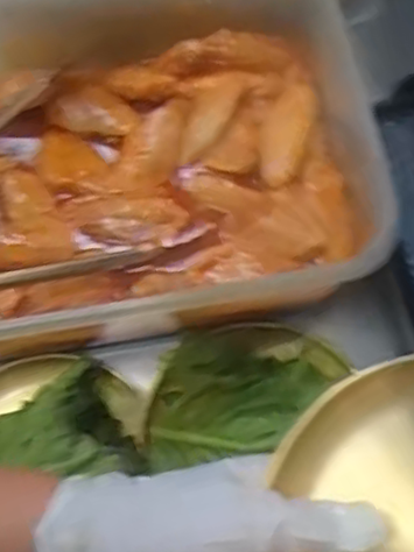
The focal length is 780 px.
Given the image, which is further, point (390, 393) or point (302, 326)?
point (302, 326)

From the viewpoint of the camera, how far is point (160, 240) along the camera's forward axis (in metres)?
0.549

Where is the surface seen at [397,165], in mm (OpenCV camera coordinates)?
(131, -76, 532)

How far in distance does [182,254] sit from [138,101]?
125mm

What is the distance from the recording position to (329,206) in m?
0.526

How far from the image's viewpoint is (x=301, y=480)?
1.093 feet

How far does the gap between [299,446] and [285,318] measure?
0.766ft

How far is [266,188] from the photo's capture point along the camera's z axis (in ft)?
1.810

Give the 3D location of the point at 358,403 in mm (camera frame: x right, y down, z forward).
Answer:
(65, 54, 336)

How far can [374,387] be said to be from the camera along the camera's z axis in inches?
13.25

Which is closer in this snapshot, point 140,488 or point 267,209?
point 140,488

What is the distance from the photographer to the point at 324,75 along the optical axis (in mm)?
551

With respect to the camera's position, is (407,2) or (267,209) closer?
(267,209)

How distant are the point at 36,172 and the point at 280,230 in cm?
18.7

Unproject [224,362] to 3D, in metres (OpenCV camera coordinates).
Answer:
(0.012, 0.060, 0.547)

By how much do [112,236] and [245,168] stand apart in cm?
10.9

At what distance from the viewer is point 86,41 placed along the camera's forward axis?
1.936 feet

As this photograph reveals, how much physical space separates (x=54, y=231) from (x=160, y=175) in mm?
87

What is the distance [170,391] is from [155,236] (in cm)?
10.9

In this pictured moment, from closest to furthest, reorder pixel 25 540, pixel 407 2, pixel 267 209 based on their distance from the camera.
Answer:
pixel 25 540, pixel 267 209, pixel 407 2

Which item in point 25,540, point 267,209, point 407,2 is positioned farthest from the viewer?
point 407,2

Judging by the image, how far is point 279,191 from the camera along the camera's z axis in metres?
0.546

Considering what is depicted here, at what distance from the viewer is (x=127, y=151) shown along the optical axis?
55.8cm
